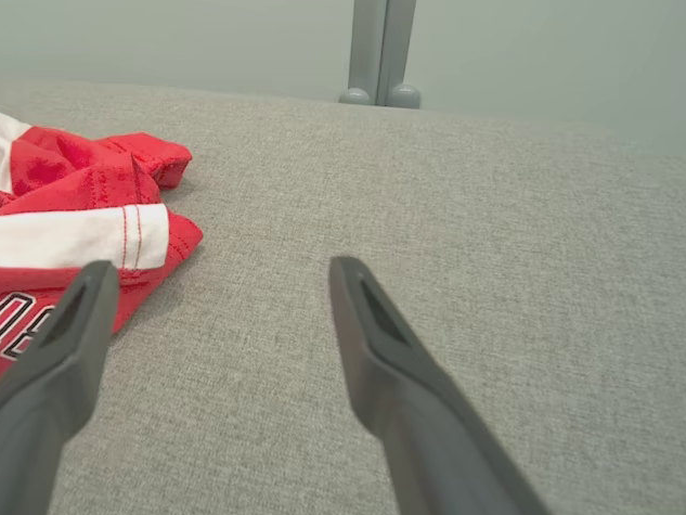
point (634, 136) distance to camera	369 mm
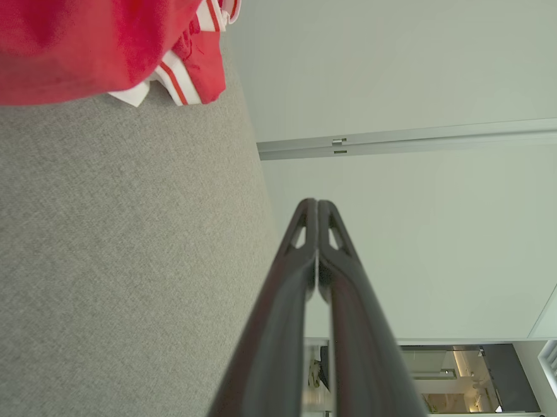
the garment located at (56, 33) distance to camera	71 mm
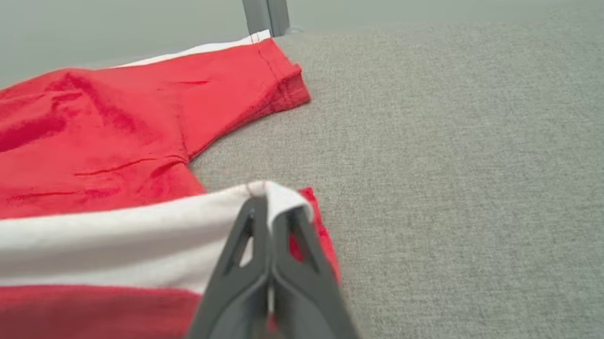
point (162, 136) distance to camera	250 mm
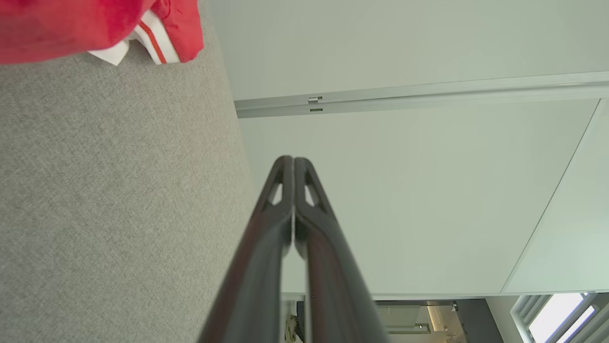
the pale wall located at (409, 12) distance to camera	631 mm
